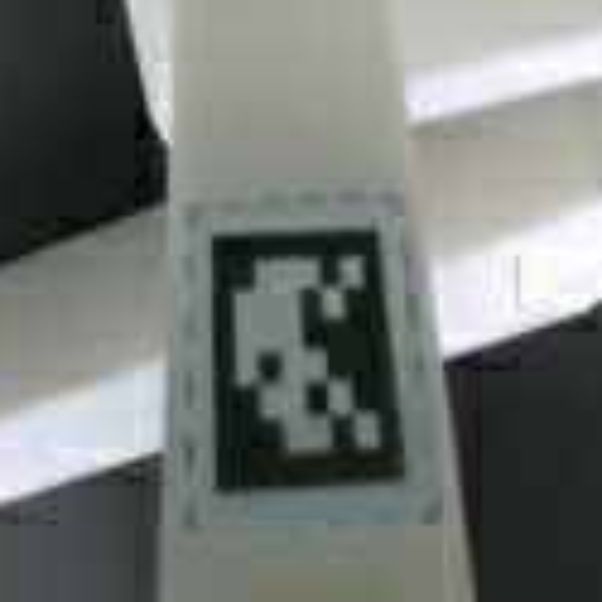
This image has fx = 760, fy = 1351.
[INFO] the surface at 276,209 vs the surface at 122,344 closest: surface at 276,209
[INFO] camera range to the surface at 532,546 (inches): 11.2
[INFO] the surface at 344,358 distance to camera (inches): 3.3
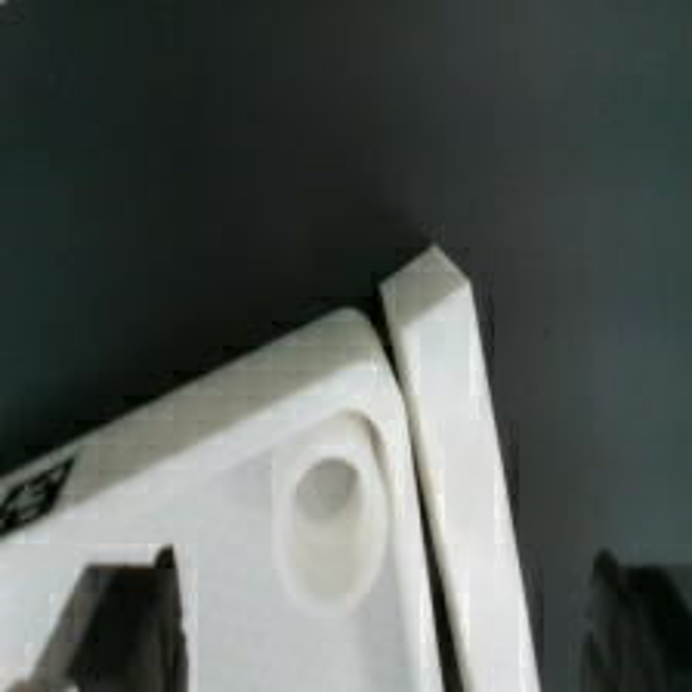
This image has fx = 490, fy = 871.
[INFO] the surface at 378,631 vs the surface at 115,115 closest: surface at 115,115
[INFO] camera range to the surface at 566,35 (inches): 6.1
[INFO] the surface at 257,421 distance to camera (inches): 5.2
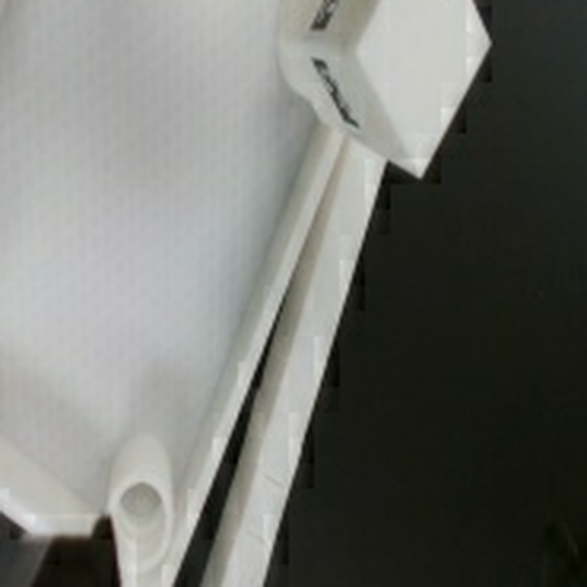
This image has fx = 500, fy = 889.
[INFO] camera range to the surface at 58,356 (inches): 10.2
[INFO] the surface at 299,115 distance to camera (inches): 10.7
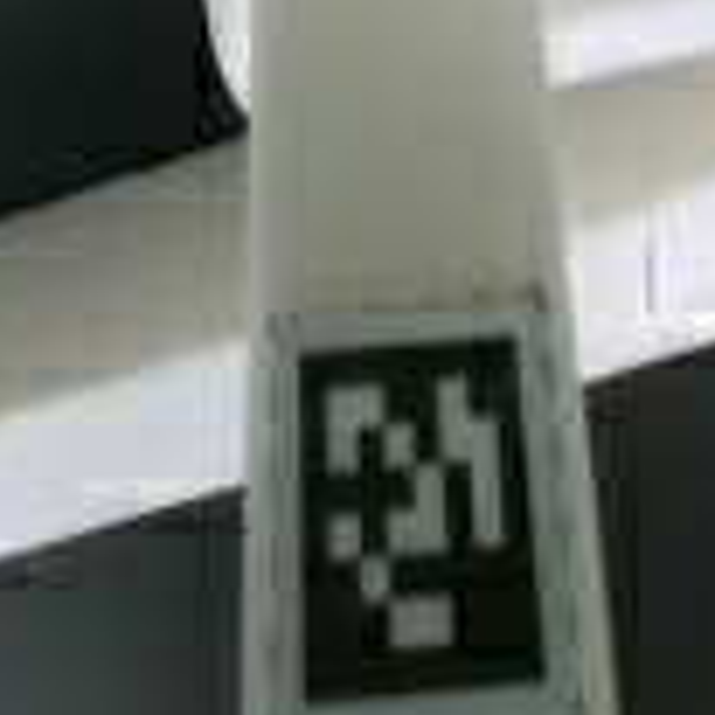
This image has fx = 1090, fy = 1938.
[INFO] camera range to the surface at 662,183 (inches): 6.8
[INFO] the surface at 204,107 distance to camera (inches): 7.9
